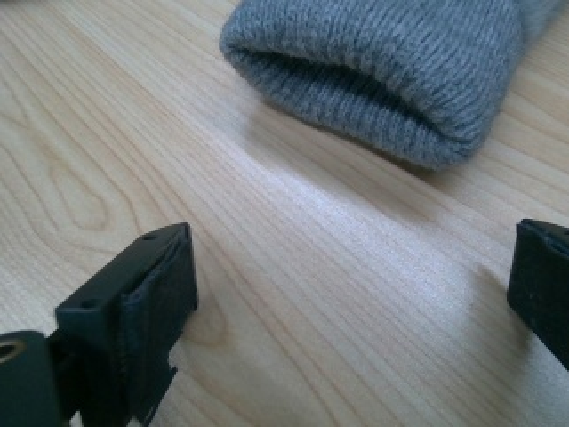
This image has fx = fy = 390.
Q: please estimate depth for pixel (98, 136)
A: ~133 mm
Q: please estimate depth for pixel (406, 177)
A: ~117 mm
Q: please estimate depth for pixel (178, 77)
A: ~145 mm
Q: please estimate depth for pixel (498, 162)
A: ~116 mm
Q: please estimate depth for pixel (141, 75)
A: ~147 mm
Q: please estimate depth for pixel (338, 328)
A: ~96 mm
